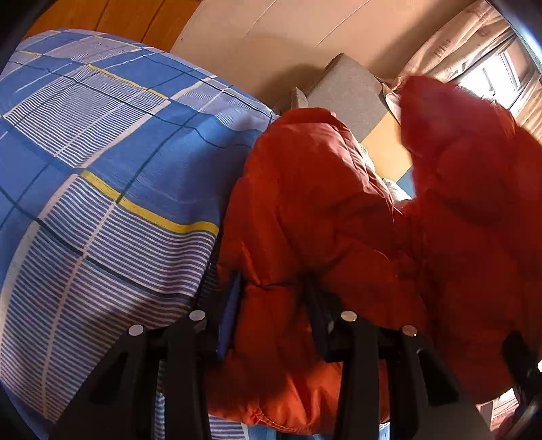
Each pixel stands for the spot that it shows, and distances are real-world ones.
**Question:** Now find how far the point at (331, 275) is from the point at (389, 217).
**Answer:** About 1.9 in

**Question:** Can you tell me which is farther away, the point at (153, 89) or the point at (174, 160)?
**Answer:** The point at (153, 89)

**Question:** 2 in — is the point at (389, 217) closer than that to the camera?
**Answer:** No

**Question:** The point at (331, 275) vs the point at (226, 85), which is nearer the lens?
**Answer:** The point at (331, 275)

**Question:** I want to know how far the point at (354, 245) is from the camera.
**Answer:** About 4.3 in

